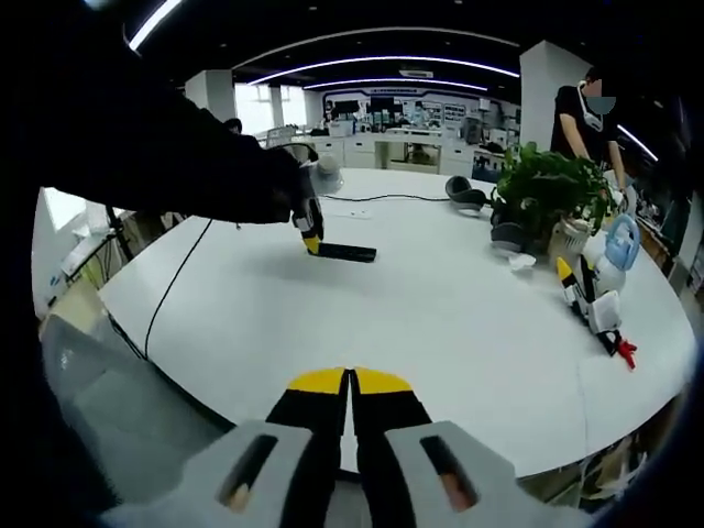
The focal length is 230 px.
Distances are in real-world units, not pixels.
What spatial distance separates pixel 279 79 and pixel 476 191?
5689 mm

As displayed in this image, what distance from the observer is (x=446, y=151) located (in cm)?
214.9

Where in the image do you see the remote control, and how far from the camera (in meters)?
[345,253], 0.494 meters

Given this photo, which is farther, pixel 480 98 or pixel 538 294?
pixel 480 98

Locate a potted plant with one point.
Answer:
(545, 193)

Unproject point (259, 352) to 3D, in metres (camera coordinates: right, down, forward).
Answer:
(-0.137, 0.132, 0.313)

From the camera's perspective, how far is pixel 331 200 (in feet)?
2.570

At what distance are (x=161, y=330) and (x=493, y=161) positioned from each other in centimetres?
300.2

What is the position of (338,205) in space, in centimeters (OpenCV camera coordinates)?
(-4.0, -19.6, 74.6)

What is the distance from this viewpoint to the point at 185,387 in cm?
24.6

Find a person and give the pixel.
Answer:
(578, 121)

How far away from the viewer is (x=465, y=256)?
1.598ft

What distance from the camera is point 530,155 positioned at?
0.408 m

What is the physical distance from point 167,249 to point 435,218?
2.817 feet

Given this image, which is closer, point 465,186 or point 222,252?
point 222,252

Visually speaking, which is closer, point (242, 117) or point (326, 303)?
point (326, 303)

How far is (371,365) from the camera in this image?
29.5cm

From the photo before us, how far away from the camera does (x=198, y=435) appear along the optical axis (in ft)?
0.630

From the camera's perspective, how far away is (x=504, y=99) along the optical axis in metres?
3.193

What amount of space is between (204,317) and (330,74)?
5.907m
